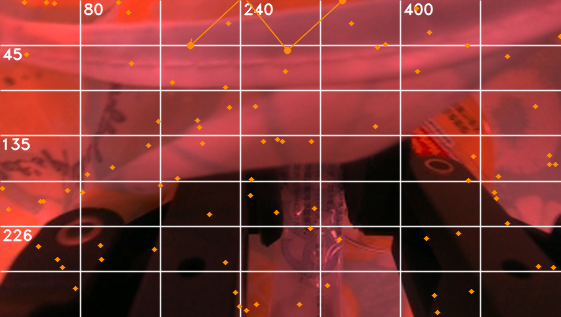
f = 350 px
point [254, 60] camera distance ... 6.3 centimetres
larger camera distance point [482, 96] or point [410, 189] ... Point [482, 96]
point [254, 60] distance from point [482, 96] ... 12.9 centimetres
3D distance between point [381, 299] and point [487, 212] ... 8.7 centimetres
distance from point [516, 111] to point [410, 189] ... 11.3 centimetres
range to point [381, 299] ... 13.6 centimetres
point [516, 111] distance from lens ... 15.1 centimetres
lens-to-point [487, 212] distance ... 6.1 centimetres
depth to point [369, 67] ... 6.0 centimetres
